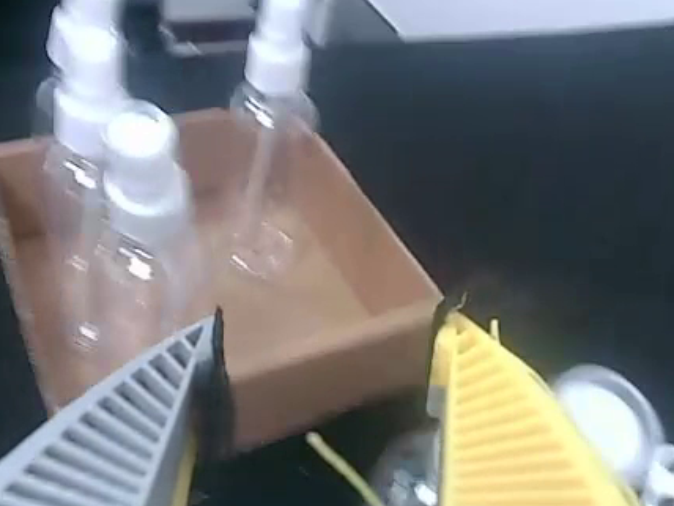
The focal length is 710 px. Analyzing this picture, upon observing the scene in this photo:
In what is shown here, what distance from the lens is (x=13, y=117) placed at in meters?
0.412

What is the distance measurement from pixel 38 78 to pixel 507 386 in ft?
1.376

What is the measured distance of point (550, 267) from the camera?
16.00 inches

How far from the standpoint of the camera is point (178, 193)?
20.3 centimetres

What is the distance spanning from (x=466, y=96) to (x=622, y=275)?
0.179 meters

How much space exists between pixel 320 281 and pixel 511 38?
347 millimetres

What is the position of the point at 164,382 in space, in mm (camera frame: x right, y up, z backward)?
(-26, -20, -110)

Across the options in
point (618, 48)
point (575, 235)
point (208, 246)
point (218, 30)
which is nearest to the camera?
point (208, 246)

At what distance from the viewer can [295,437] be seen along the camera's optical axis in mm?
301

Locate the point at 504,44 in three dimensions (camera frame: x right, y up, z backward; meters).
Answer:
(0.139, 0.173, -0.592)

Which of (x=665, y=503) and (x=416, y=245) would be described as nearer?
(x=665, y=503)

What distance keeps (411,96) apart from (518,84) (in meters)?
0.095

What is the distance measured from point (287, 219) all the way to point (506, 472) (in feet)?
0.971

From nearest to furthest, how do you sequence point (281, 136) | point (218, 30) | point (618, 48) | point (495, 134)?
point (281, 136), point (495, 134), point (618, 48), point (218, 30)

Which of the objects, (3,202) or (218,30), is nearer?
(3,202)

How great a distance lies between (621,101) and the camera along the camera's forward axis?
55.6cm

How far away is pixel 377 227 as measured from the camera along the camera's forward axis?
12.70 inches

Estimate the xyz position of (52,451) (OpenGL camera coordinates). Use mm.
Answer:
(-37, -26, -93)

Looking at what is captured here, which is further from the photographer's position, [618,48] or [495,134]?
[618,48]

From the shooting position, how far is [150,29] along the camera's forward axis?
794 mm

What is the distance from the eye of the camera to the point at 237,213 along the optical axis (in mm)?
380

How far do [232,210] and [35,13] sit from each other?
0.347m

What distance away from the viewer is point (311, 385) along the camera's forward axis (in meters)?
0.289
